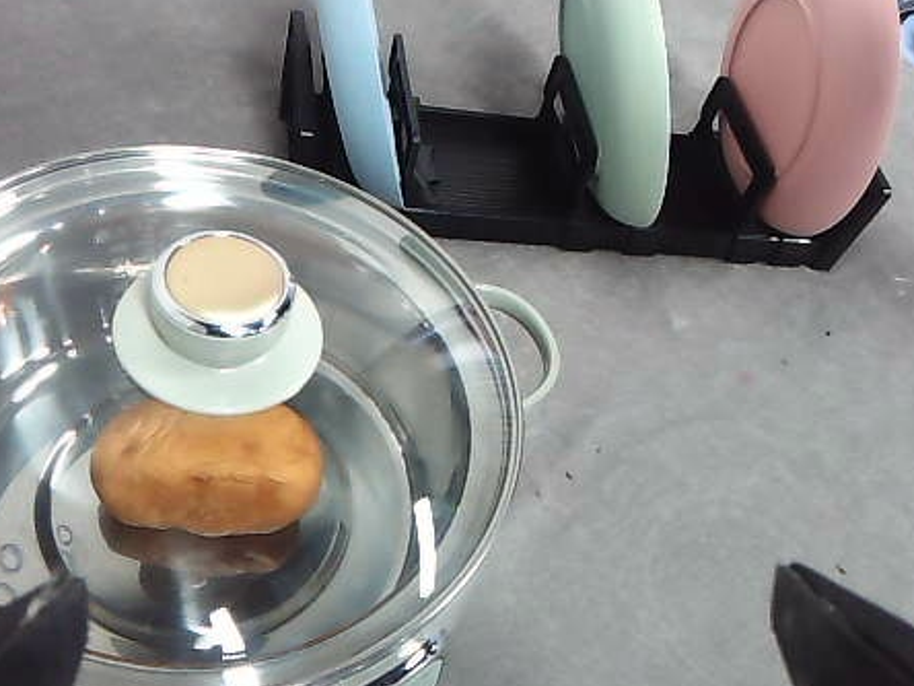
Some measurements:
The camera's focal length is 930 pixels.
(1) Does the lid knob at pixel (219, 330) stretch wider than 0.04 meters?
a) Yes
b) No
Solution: a
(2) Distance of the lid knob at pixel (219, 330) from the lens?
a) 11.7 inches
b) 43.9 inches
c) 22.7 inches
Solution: a
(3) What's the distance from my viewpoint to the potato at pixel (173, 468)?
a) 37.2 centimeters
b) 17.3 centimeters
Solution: a
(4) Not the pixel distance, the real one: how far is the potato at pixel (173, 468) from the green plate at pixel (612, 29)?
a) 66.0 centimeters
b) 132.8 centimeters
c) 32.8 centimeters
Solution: c
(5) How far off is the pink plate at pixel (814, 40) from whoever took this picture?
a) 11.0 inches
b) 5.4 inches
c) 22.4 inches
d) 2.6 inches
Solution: c
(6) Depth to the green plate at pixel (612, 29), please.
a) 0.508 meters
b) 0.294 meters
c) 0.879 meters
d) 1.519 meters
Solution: a
